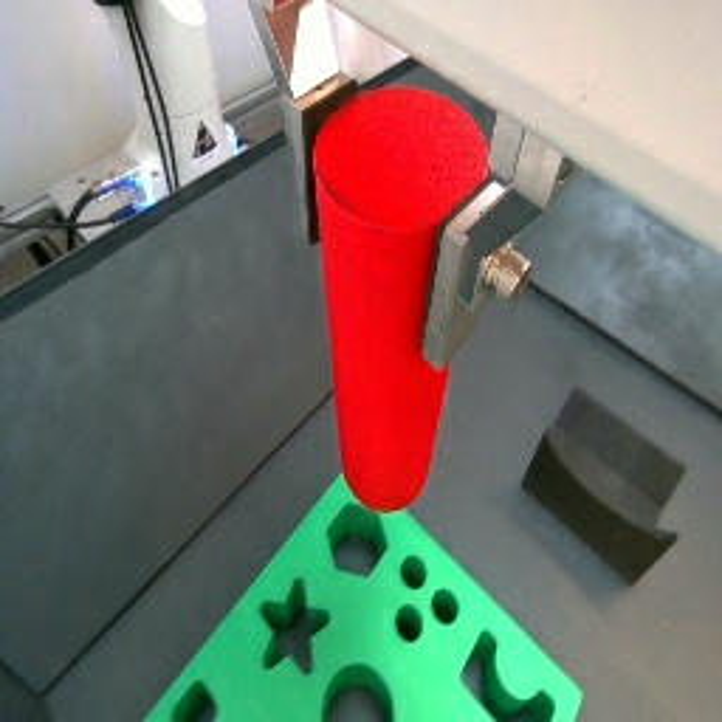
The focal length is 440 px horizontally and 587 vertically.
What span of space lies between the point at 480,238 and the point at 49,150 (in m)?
0.919

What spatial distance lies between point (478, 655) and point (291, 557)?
0.169m

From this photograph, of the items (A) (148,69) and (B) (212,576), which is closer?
(B) (212,576)

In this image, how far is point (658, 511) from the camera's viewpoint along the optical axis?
0.448m

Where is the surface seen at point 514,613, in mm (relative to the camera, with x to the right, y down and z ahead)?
(149, 172, 403)

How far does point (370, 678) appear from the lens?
1.129 ft

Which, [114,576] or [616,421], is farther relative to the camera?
[616,421]

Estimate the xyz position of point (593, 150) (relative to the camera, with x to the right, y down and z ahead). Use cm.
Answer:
(3.8, -2.5, 6.9)

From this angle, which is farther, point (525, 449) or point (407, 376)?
point (525, 449)

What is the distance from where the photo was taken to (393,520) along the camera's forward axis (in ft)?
1.285

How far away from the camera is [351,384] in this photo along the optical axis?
16.3 cm

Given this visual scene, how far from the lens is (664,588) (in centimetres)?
41.6

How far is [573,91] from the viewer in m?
0.068

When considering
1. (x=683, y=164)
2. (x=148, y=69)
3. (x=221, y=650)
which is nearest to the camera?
(x=683, y=164)

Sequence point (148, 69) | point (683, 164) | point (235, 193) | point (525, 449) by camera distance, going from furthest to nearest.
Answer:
point (148, 69)
point (525, 449)
point (235, 193)
point (683, 164)

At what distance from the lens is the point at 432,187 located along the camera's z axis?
123 mm

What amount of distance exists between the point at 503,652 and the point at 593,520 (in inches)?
5.81

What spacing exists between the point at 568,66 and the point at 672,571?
0.488m

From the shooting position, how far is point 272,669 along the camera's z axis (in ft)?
1.083

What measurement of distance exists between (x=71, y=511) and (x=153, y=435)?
0.259 feet

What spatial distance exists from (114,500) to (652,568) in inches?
20.06

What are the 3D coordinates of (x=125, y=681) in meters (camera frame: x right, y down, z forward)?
(-0.191, 0.200, 0.368)

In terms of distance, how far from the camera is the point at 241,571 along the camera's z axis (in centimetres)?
41.7
